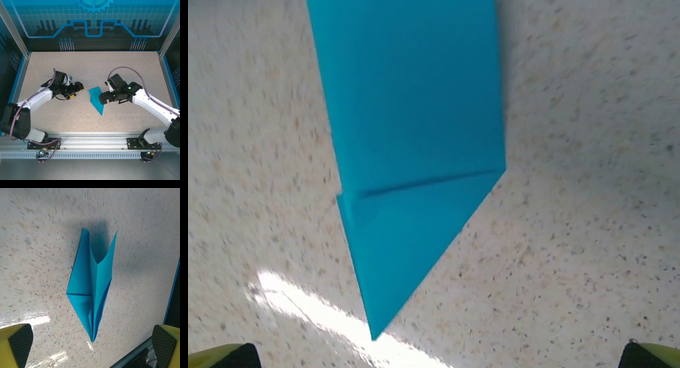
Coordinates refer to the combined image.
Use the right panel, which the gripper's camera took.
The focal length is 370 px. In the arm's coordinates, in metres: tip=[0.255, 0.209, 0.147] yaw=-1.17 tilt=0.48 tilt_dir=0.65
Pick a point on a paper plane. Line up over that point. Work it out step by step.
Paper plane: pixel (408, 135)
Going straight down, the gripper lands at: (466, 281)
Gap right in the image: about -0.030 m
Gap up in the image: about 0.085 m
Image right, in the arm's axes = (cos(yaw), sin(yaw)) = (cos(-1.17), sin(-1.17)) = (0.390, -0.921)
Image up, in the arm's axes = (-sin(yaw), cos(yaw)) = (0.921, 0.390)
Move = gap right * image right + gap up * image up = -0.030 * (0.390, -0.921) + 0.085 * (0.921, 0.390) = (0.067, 0.061) m
New position = tip + move = (0.255, 0.209) + (0.067, 0.061) = (0.322, 0.270) m
Distance to move = sqrt(0.067^2 + 0.061^2) = 0.091 m
Already lined up (within 0.02 m)? 0.091 >= 0.02, so no
